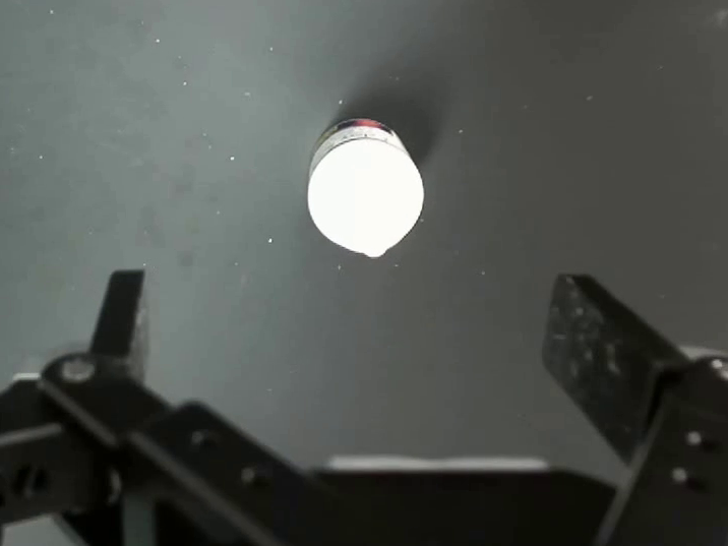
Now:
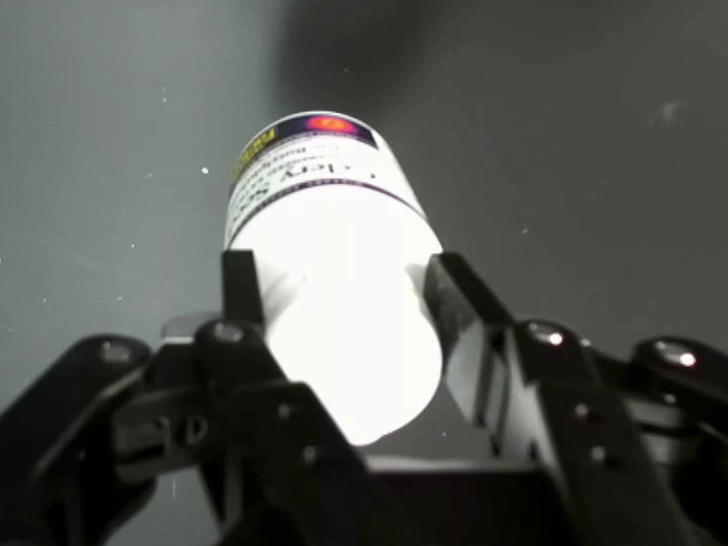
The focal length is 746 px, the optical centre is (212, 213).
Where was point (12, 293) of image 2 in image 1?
[159, 72]
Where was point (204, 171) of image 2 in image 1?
out of view
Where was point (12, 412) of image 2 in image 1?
on the gripper
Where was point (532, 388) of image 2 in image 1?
on the gripper
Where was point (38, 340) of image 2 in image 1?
[166, 119]
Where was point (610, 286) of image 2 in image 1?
[646, 162]
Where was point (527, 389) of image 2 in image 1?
on the gripper
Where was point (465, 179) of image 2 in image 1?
[552, 44]
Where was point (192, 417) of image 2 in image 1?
on the gripper
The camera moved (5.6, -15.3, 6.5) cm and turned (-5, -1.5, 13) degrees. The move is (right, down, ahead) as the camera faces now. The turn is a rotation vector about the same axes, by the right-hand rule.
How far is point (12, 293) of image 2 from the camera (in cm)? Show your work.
Same point in image 1: (159, 72)
Lens distortion: small
Corrected for the turn = (159, 72) rotated by (5, 1.5, -13) degrees = (139, 18)
Parallax in y = 18 - 293 = -275 px
Pixels from centre = 18 - 213 = -195 px
Depth = (focal length * move down - pixels from centre * move ahead) / parallax = (746 * (-15.3) - (-195) * 6.5) / (-275) = (-11413.8 - (-1267.5)) / (-275) = -10146.3 / (-275) = 36.9 cm
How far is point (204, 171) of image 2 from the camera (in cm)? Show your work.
Same point in image 1: out of view, so can't triangulate
Estimated depth ≈ 33.4 cm
